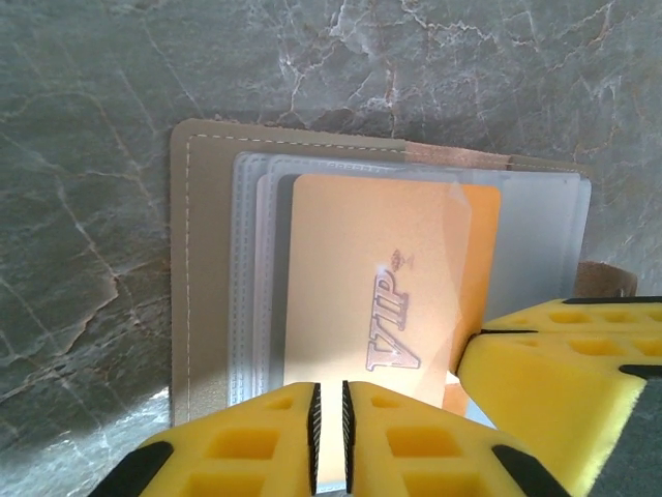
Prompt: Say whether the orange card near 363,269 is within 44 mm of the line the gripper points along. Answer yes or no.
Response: Yes.

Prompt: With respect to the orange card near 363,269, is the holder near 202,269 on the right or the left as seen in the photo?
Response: Left.

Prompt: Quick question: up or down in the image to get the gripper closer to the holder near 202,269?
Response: Up.

